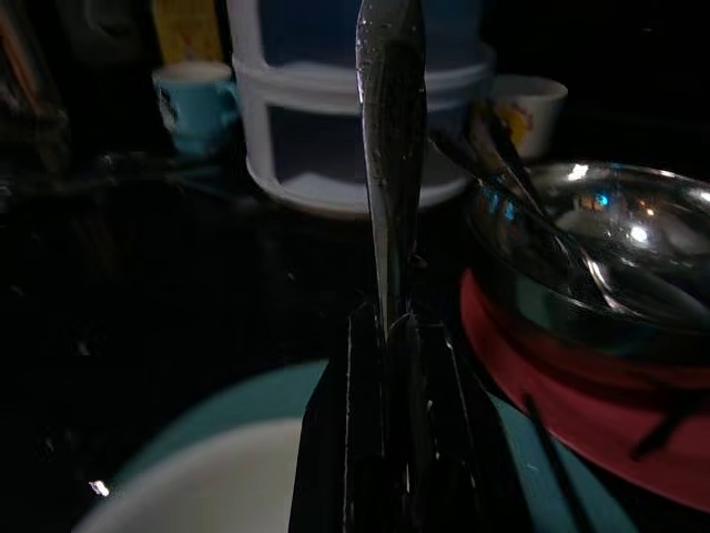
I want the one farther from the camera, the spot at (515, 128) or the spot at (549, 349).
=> the spot at (515, 128)
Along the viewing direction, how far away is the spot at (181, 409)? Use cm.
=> about 22.6 cm
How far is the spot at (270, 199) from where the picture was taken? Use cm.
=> about 40.6 cm
